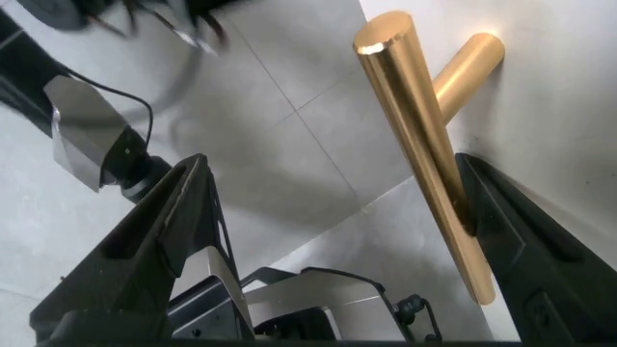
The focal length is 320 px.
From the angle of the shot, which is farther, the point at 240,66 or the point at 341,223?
the point at 341,223

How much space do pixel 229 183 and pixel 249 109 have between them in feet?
0.69

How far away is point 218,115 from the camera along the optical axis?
64.3cm

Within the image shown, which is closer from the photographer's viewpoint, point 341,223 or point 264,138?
point 264,138

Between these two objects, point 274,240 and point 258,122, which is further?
point 274,240

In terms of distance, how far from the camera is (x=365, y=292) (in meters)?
0.68

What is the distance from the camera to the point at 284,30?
0.57m

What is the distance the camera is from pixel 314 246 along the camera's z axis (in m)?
0.96

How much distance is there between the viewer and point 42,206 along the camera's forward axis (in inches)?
27.96

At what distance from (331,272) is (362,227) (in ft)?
0.65

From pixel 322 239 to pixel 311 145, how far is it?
1.160 ft

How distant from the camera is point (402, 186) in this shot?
35.10 inches

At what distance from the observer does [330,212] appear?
0.91 metres

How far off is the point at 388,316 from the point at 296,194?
1.173ft

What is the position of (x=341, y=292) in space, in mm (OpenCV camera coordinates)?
(79, 267, 703)

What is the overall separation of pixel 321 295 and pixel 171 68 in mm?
564

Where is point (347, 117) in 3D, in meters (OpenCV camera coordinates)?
(0.091, -0.124, 0.700)

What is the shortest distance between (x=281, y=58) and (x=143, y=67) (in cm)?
24.9

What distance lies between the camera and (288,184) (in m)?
0.80

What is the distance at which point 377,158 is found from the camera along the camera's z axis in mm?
813

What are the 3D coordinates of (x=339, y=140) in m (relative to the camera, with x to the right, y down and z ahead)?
(0.077, -0.075, 0.730)
